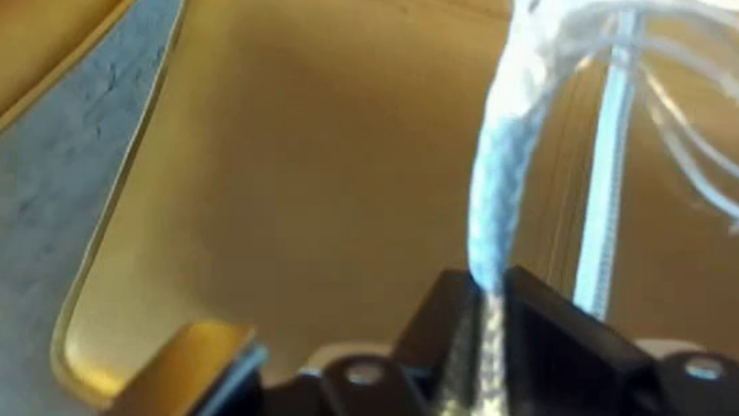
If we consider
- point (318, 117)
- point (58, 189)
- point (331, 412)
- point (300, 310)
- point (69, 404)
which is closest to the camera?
point (331, 412)

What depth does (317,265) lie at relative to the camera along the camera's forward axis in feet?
1.28

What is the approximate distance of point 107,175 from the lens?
720 mm

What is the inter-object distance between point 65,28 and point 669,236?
0.28 m

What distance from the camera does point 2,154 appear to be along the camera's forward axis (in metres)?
0.72

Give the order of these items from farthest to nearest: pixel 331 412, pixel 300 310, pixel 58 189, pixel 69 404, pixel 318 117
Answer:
1. pixel 58 189
2. pixel 69 404
3. pixel 318 117
4. pixel 300 310
5. pixel 331 412

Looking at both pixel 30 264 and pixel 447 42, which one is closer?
pixel 447 42

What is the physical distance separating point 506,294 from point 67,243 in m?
0.56

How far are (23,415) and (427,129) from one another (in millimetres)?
293

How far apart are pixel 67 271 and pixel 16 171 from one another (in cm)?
10.9

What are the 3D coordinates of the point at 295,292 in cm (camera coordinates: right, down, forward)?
(-2.9, 3.3, 38.1)

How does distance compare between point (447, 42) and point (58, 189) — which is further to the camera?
point (58, 189)

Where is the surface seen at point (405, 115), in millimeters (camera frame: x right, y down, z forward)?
(16, -43, 455)

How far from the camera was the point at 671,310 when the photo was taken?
0.41 m

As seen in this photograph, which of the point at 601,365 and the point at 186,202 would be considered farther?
the point at 186,202

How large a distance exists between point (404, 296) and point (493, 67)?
14.8 centimetres

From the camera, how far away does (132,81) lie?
80.2cm

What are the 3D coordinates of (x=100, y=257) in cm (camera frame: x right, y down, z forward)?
(-10.3, 1.9, 37.3)

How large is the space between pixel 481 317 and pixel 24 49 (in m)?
0.32

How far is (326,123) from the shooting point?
44.1cm

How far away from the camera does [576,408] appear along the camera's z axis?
140mm

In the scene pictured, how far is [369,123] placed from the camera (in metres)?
0.45

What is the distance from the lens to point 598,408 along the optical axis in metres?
0.14
